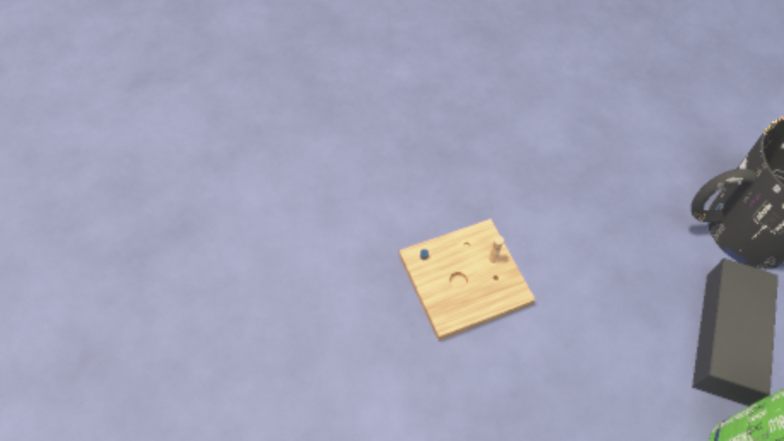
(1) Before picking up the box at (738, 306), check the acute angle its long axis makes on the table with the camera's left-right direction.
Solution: 69°
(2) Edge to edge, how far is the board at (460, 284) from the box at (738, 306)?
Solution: 12.9 cm
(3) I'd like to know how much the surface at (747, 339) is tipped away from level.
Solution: 0°
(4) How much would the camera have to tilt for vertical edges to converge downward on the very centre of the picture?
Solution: 33°
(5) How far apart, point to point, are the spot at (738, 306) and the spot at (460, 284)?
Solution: 20.8 cm
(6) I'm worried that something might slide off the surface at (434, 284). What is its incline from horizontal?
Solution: 0°
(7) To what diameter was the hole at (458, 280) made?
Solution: 1.4 cm
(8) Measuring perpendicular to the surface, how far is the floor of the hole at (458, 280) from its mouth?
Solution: 0.6 cm
